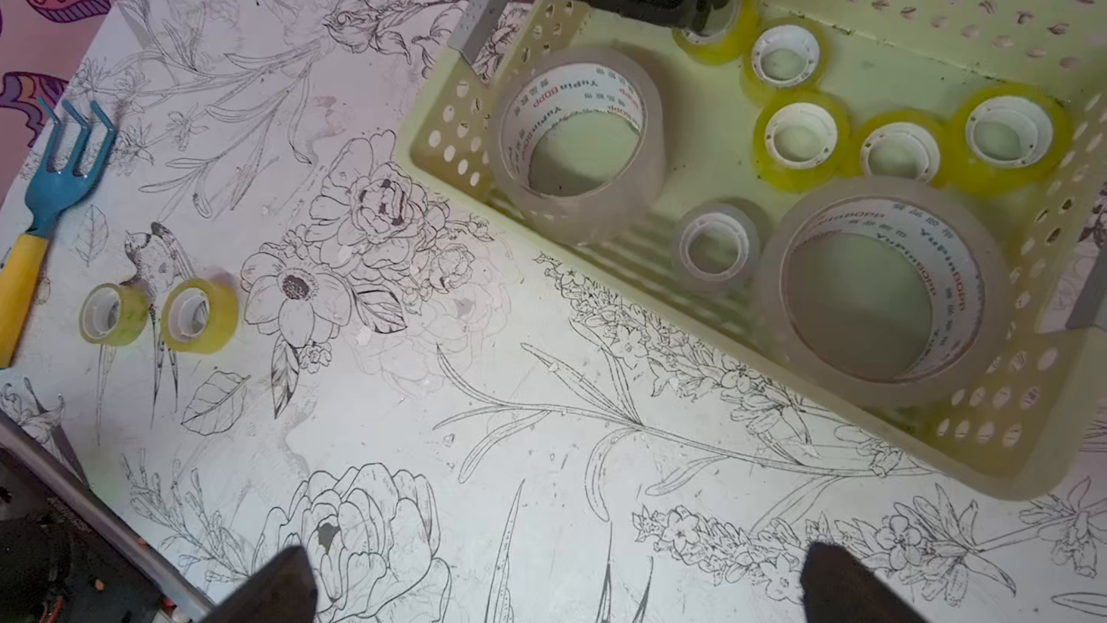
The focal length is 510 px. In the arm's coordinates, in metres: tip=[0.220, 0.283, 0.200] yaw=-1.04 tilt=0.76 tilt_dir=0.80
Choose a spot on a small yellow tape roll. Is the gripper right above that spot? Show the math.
Small yellow tape roll: at (197, 319)
Spot straight below the gripper: (650, 486)
Offset right in the picture ≈ -0.314 m
Offset up in the picture ≈ 0.096 m
Picture right, in the arm's axes = (cos(yaw), sin(yaw)) = (cos(-1.04), sin(-1.04)) = (0.506, -0.862)
Picture up, in the arm's axes = (-sin(yaw), cos(yaw)) = (0.862, 0.506)
Move = offset right * picture right + offset up * picture up = -0.314 * (0.506, -0.862) + 0.096 * (0.862, 0.506) = (-0.076, 0.319) m
New position = tip + move = (0.220, 0.283) + (-0.076, 0.319) = (0.144, 0.602) m
Length of the move = sqrt((-0.076)^2 + 0.319^2) = 0.328 m
Lined up (within 0.02 m)? 0.328 >= 0.02, so no
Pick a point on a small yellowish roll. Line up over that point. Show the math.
Small yellowish roll: at (788, 54)
Spot straight below the gripper: (650, 486)
Offset right in the picture ≈ 0.090 m
Offset up in the picture ≈ 0.226 m
Picture right, in the arm's axes = (cos(yaw), sin(yaw)) = (cos(-1.04), sin(-1.04)) = (0.506, -0.862)
Picture up, in the arm's axes = (-sin(yaw), cos(yaw)) = (0.862, 0.506)
Move = offset right * picture right + offset up * picture up = 0.090 * (0.506, -0.862) + 0.226 * (0.862, 0.506) = (0.240, 0.037) m
New position = tip + move = (0.220, 0.283) + (0.240, 0.037) = (0.460, 0.320) m
Length of the move = sqrt(0.240^2 + 0.037^2) = 0.243 m
Already lined up (within 0.02 m)? 0.243 >= 0.02, so no
